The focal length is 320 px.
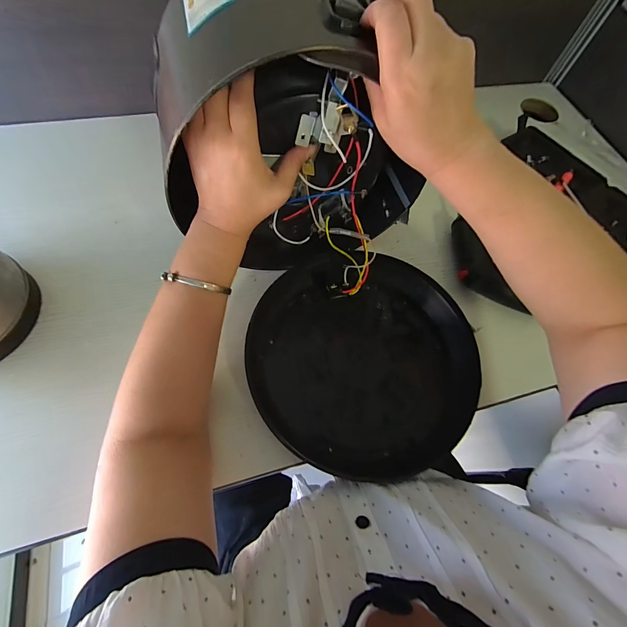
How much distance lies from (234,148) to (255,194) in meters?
0.04

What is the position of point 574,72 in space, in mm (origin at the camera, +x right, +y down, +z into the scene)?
(556, -513, 681)

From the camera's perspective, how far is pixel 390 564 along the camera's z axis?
0.24 m

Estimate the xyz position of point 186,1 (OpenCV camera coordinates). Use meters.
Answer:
(-0.104, -0.254, 0.261)

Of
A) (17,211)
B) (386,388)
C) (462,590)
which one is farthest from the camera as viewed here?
(17,211)

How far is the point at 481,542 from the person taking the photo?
8.79 inches

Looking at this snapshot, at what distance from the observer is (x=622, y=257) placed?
10.22 inches

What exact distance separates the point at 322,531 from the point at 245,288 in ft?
0.92

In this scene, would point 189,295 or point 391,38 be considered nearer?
point 391,38

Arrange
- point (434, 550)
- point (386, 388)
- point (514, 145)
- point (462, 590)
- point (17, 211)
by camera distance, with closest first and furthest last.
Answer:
point (462, 590), point (434, 550), point (386, 388), point (17, 211), point (514, 145)

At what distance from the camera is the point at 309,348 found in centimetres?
38.2

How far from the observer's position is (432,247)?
48.0 centimetres

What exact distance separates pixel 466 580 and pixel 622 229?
1.933 ft

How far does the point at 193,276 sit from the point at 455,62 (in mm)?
253

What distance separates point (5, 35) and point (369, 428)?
73.0cm

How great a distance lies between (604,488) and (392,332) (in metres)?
0.23

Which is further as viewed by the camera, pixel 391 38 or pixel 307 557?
pixel 307 557

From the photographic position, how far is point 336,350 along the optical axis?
1.262ft

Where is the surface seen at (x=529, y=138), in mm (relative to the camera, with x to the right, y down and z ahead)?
(403, -326, 595)

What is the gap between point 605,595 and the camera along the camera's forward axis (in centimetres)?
17.3

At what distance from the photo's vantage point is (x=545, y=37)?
66.8 centimetres

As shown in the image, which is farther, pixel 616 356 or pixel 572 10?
pixel 572 10

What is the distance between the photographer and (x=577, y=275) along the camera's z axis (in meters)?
0.26
